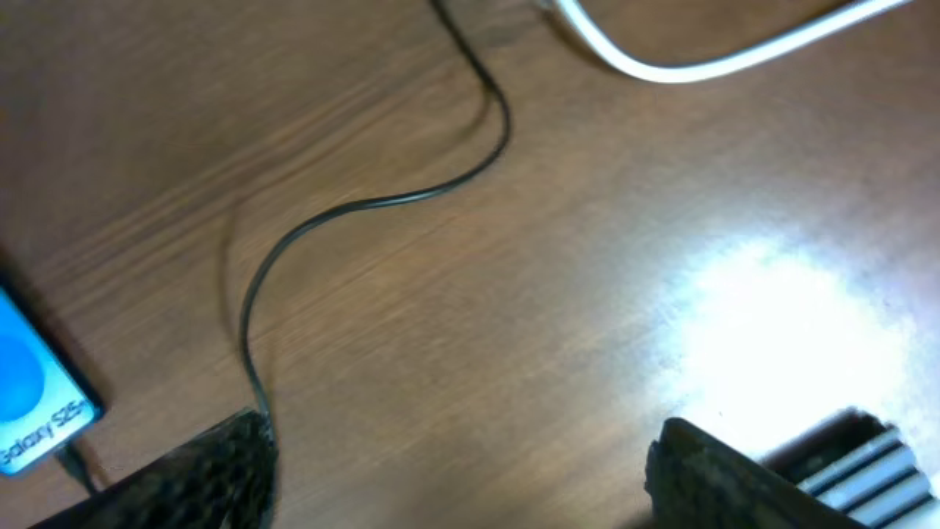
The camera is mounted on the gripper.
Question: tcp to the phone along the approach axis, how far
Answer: The gripper's remaining advance to be level with the phone is 0.155 metres.

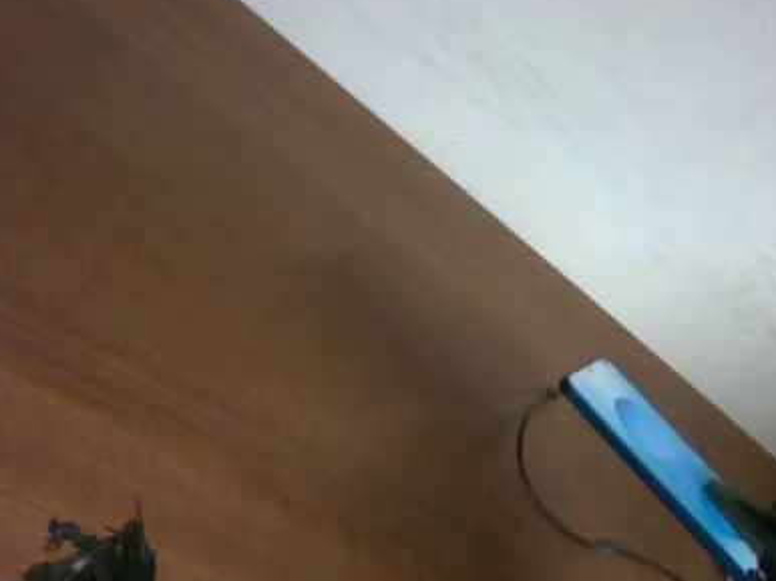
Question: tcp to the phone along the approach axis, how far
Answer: The gripper's remaining advance to be level with the phone is 0.265 metres.

